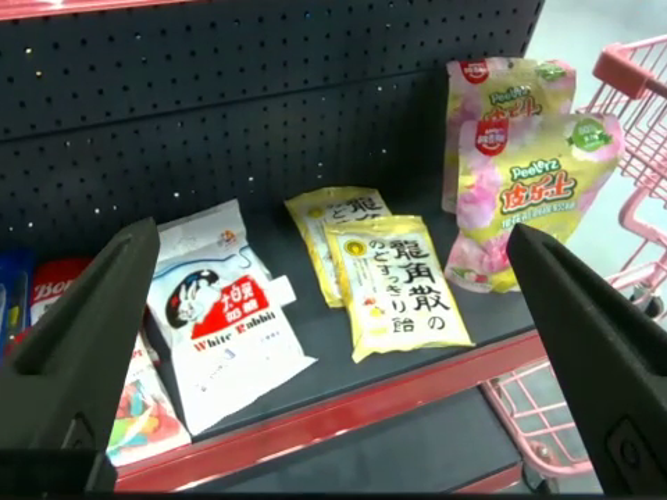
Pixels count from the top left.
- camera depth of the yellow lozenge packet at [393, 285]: 52.2 centimetres
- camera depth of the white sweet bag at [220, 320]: 45.8 centimetres
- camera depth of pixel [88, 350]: 8.2 centimetres
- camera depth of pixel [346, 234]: 56.9 centimetres
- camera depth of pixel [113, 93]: 45.1 centimetres
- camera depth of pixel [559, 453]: 85.2 centimetres
